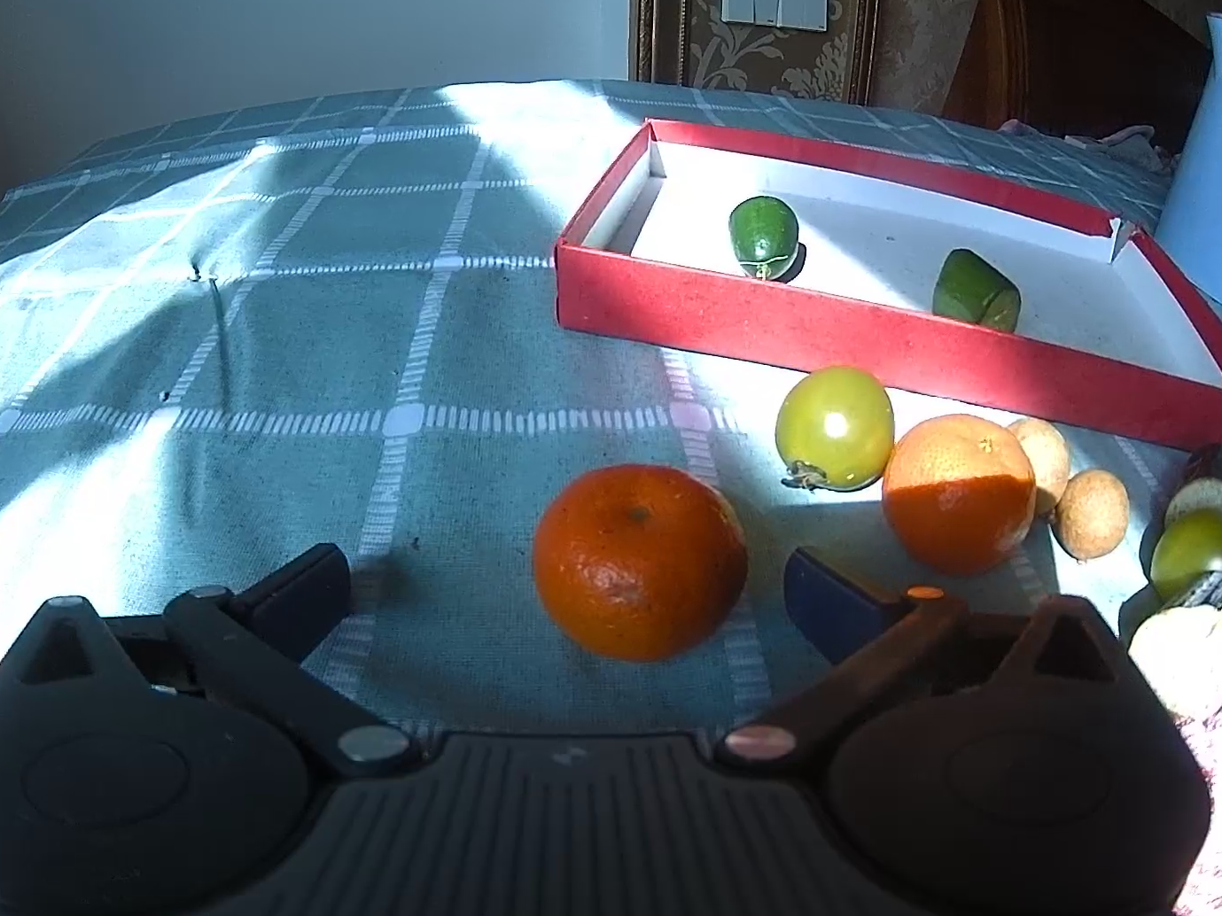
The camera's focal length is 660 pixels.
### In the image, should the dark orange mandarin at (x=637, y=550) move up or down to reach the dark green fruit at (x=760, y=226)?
up

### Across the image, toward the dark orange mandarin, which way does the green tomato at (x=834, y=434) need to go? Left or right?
left

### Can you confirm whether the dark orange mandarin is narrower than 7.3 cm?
yes

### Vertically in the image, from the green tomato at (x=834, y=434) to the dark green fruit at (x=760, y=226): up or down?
up

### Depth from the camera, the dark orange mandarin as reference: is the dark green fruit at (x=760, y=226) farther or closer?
farther

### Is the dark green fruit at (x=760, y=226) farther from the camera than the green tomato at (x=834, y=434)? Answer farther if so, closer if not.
farther

